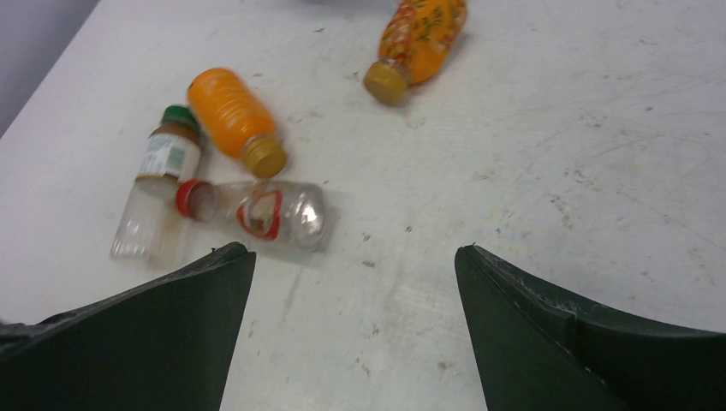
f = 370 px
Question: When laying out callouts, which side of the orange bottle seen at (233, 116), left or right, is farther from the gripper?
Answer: left

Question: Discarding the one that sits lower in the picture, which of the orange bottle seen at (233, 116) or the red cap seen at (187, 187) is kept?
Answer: the orange bottle

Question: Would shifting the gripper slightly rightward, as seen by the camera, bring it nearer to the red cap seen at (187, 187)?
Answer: no

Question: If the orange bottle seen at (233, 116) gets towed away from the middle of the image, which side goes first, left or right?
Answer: left

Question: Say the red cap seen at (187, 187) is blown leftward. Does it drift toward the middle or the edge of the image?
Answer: the edge

